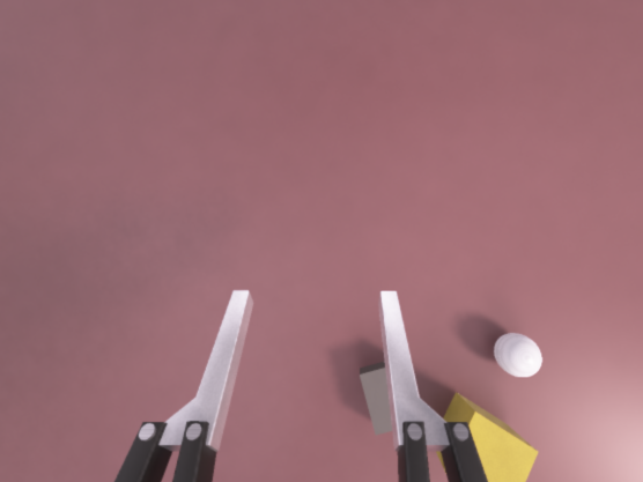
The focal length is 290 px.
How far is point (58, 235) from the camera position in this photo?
0.967ft

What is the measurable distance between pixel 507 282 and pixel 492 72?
0.197 meters

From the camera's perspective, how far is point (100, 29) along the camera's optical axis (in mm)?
342

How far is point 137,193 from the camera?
11.48 inches

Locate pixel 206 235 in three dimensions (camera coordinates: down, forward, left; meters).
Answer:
(-0.006, 0.272, 0.103)

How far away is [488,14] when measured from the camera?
27.4cm

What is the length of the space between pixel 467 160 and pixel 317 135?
0.139m

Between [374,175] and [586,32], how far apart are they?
24.6 cm

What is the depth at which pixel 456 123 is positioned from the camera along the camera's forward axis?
25.7 centimetres

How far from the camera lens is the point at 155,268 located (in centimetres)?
27.3

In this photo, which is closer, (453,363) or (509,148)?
(453,363)

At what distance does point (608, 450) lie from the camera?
195 mm

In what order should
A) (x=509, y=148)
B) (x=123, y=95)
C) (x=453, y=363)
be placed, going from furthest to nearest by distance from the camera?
1. (x=123, y=95)
2. (x=509, y=148)
3. (x=453, y=363)

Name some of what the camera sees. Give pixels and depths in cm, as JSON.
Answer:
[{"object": "block", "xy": [377, 397], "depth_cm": 20.5}, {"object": "cube", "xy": [495, 450], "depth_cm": 17.3}, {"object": "ball", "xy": [517, 355], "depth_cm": 19.1}]

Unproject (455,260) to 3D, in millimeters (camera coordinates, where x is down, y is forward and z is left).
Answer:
(16, 235, -111)

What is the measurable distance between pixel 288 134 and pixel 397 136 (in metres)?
0.103

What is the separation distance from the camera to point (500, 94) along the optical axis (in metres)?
0.256

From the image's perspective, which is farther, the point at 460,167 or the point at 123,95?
the point at 123,95
